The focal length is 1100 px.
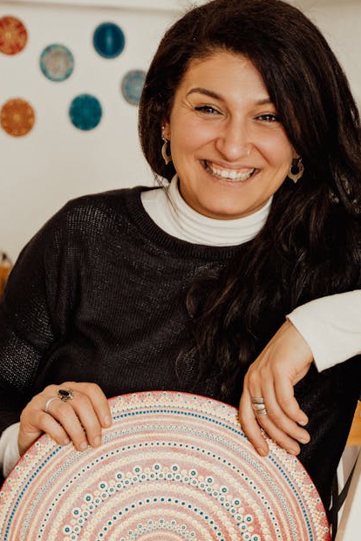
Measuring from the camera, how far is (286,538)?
1194 millimetres

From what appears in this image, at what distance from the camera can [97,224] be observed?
1.50m

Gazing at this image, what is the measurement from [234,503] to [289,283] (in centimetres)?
32

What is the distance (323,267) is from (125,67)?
141 centimetres

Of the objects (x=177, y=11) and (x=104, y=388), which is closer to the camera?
(x=104, y=388)

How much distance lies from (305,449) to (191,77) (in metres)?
0.50

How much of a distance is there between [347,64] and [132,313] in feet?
3.79

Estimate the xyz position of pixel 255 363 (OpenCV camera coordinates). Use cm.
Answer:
(8, 10, 123)

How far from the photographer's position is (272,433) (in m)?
1.19

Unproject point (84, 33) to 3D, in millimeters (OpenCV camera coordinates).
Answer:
(-226, -555, 2623)

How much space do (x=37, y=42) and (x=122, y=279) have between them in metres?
1.27

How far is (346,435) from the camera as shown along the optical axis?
140 centimetres

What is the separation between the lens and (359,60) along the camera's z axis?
236 centimetres

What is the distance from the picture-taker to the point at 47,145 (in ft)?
8.52

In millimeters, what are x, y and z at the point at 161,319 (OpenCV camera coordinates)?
(-24, 62, 1411)

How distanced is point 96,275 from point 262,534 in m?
0.44

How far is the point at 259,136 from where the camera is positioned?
141cm

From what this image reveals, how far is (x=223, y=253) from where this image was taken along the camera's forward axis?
4.75 feet

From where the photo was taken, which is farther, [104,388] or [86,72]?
[86,72]

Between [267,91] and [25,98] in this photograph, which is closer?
[267,91]

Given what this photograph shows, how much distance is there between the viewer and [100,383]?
1.40m
